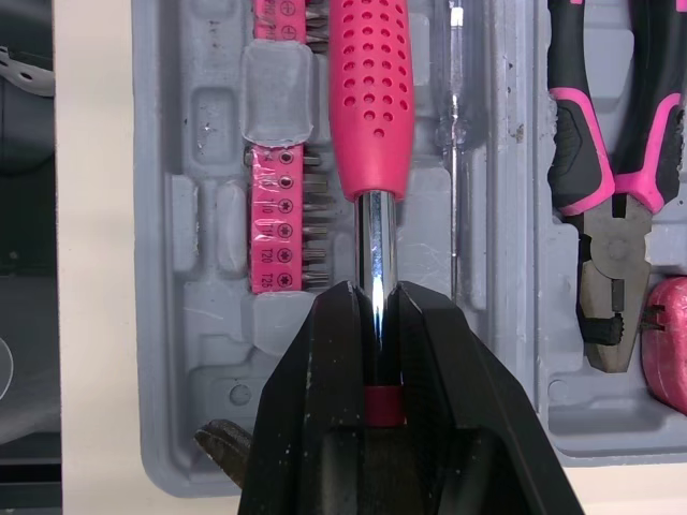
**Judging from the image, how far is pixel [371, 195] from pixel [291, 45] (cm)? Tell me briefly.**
The distance of pixel [371, 195] from pixel [291, 45] is about 5.7 cm.

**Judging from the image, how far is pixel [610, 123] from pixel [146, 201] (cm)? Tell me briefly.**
The distance of pixel [610, 123] from pixel [146, 201] is about 16.1 cm.

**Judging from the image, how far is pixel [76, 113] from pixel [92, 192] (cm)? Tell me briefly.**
The distance of pixel [76, 113] from pixel [92, 192] is about 2.5 cm.

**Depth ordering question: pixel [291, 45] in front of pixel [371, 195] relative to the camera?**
no

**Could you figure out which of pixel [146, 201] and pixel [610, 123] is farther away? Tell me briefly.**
Between pixel [610, 123] and pixel [146, 201], the one that lies farther from the camera is pixel [610, 123].

